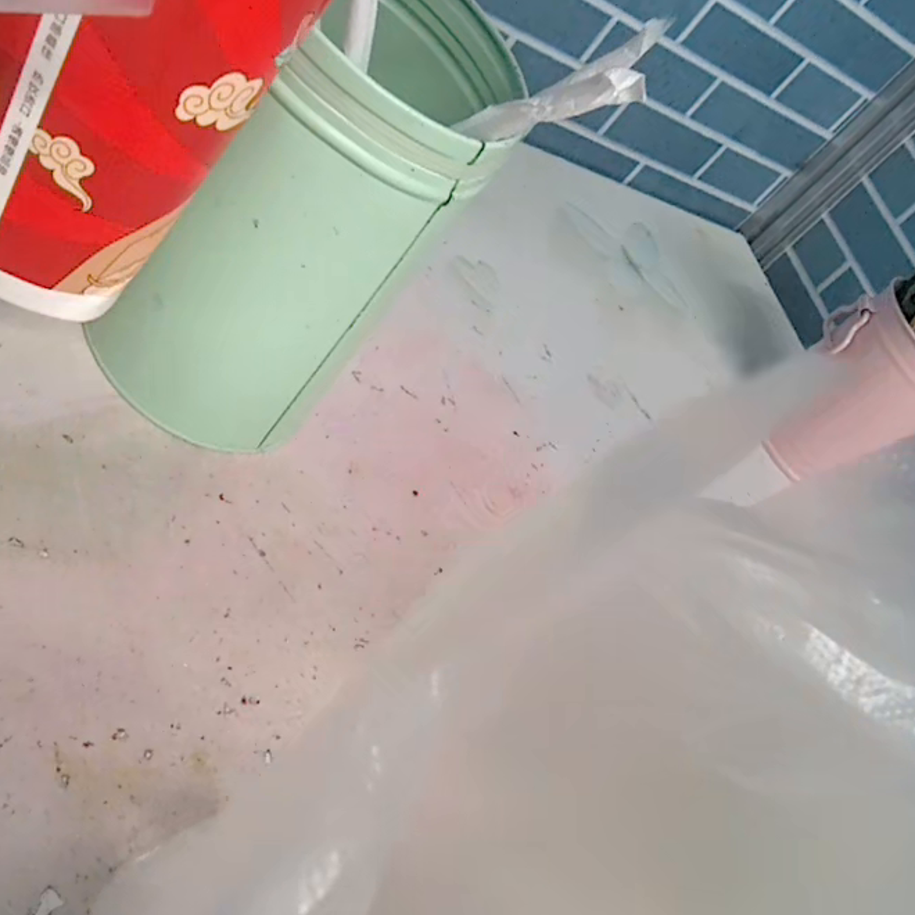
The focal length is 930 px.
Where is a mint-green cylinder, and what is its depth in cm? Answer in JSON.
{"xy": [345, 176], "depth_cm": 29.0}
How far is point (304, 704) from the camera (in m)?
0.342
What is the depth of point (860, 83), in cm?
78.8
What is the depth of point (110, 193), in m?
0.250
